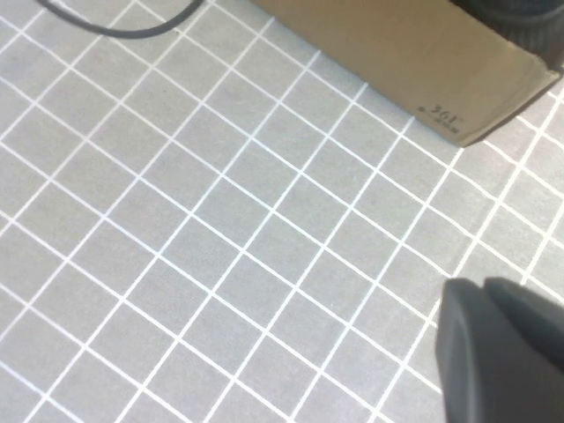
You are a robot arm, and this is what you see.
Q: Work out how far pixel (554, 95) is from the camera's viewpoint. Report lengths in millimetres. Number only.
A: 475
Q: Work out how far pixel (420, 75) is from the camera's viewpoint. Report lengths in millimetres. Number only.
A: 394
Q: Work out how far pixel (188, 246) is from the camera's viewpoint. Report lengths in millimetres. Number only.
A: 393
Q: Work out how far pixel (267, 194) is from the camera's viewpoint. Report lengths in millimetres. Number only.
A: 412
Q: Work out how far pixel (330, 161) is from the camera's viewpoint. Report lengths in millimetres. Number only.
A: 427
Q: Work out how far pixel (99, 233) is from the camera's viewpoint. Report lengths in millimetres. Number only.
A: 386
